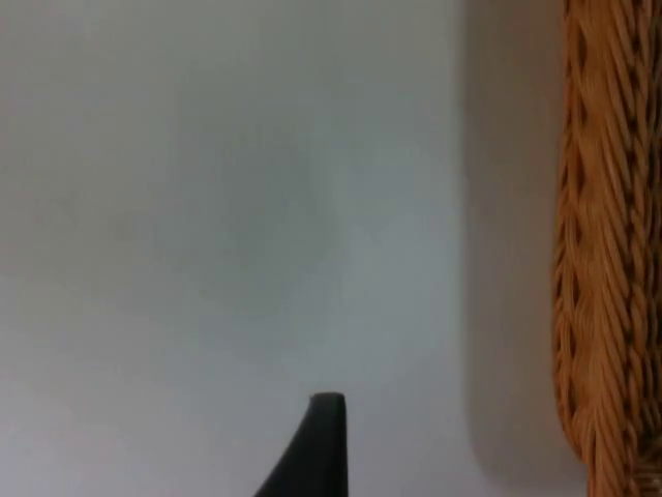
**From where this photo was taken, how far away is the spot at pixel (468,338)? Use centimeters.**
Around 28.2cm.

**From where this photo was taken, how far away is the spot at pixel (113,439)? Use centimeters.**
Around 24.2cm.

**From where this photo was taken, how far away is the spot at pixel (540,245)? Use centimeters.**
Around 28.7cm.

**From where this photo was taken, how far away is the spot at pixel (154,110)? Use centimeters.**
Around 23.9cm.

**From where this photo was taken, how far away is the spot at pixel (408,461)? Use centimeters.**
Around 27.8cm.

**From where this photo was taken, how far away is the spot at pixel (43,360)? Use centimeters.**
Around 23.3cm.

**Roughly how far is the spot at pixel (113,439) from the spot at pixel (468,338) in the actual scene? Use centimeters.**
Around 15.2cm.

**What's the z-distance of the spot at pixel (9,343) from the camera? Use centimeters.**
Around 22.9cm.

